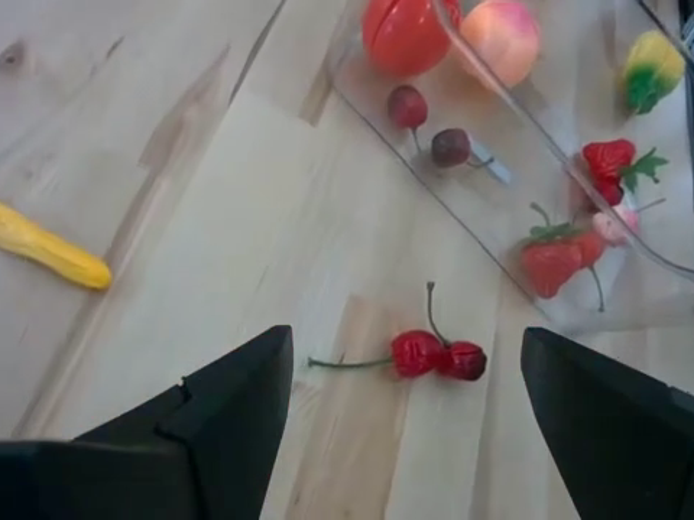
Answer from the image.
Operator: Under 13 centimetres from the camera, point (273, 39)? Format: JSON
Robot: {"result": false}
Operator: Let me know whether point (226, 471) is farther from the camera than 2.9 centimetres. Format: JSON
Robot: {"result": true}
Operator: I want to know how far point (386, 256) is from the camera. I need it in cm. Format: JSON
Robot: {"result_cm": 24.3}
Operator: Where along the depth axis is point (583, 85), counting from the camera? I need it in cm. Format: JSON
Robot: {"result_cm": 37.3}
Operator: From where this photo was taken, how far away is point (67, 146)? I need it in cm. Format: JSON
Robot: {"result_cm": 19.9}
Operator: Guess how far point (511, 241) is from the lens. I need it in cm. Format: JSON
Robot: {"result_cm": 28.2}
